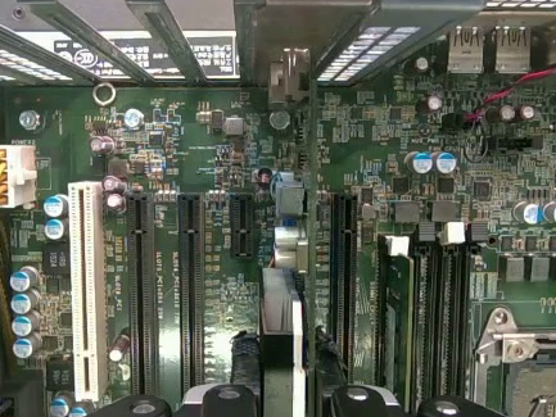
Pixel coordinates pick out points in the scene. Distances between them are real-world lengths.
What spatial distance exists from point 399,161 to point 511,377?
0.10 meters

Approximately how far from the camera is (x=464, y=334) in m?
0.21

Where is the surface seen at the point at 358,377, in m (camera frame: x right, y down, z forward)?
(0.034, 0.071, 0.214)

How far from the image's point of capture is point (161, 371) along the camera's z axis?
20.9cm

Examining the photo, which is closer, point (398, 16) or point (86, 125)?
point (398, 16)

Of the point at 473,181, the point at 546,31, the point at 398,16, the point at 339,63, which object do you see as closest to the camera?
the point at 398,16

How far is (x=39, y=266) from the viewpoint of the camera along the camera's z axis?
0.660 feet

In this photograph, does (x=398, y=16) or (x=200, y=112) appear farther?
(x=200, y=112)

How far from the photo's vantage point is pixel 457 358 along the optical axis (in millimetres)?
216

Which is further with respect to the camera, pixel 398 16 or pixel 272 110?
pixel 272 110

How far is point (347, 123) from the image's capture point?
0.20 meters

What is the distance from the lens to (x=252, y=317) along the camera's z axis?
21.0 centimetres

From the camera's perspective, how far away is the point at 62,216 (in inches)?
7.71

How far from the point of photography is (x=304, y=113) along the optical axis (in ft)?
0.66

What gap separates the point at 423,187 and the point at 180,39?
0.12 m

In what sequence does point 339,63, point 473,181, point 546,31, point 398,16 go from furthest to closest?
point 473,181
point 546,31
point 339,63
point 398,16

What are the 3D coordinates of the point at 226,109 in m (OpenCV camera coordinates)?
(-0.021, -0.040, 0.201)

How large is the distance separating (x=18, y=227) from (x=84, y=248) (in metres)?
0.03

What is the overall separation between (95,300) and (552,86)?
202 mm

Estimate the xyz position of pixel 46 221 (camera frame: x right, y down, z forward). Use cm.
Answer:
(-9.2, 0.5, 19.8)

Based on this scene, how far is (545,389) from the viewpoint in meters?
0.22

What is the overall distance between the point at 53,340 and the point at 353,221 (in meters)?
0.13

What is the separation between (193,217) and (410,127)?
0.10 m
